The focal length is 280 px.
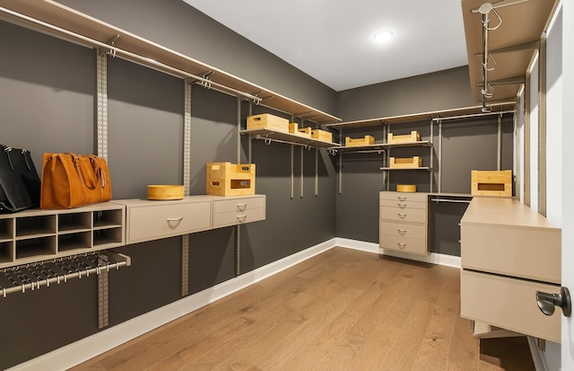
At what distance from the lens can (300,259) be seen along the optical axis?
3939mm

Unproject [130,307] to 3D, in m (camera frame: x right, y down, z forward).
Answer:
(-1.17, 0.91, 2.07)

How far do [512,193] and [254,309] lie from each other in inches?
123

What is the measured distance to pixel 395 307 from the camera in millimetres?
2574

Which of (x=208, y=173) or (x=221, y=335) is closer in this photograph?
(x=221, y=335)

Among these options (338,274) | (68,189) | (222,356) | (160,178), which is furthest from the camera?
(338,274)

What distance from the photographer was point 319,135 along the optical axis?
367 cm

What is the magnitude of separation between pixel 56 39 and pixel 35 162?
2.54 ft

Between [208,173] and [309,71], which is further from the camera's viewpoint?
[309,71]

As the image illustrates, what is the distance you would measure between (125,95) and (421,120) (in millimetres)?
3750

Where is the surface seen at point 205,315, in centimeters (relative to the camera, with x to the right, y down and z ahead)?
(-70, 113, 240)

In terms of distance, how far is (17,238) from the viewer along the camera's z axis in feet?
4.19

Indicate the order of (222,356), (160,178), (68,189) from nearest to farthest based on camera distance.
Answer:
(68,189) < (222,356) < (160,178)

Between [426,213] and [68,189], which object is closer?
[68,189]

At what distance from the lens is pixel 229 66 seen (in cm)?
284

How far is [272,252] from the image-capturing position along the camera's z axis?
3.47m

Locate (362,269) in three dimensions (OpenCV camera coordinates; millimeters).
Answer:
(993, 1092, 3629)

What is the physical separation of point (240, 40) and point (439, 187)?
10.5ft

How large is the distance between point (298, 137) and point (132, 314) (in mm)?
2364

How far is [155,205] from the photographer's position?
182cm

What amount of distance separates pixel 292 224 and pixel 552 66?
2936mm

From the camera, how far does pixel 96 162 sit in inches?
66.9

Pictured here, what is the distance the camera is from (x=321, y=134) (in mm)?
3701
